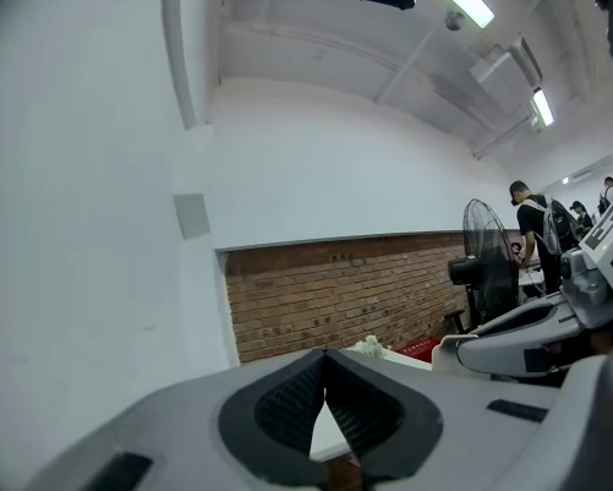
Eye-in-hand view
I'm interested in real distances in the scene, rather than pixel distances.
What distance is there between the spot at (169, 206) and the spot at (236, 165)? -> Around 0.538m, point to point.
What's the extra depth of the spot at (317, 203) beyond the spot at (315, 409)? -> By about 1.128m.
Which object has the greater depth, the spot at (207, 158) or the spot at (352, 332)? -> the spot at (352, 332)
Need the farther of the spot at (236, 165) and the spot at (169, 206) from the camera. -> The spot at (236, 165) is more distant.
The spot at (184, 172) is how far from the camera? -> That's 0.824m.
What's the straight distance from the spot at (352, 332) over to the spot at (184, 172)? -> Somewhere around 1.387m.
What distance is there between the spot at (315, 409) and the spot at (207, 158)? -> Roughly 1.108m in a straight line.
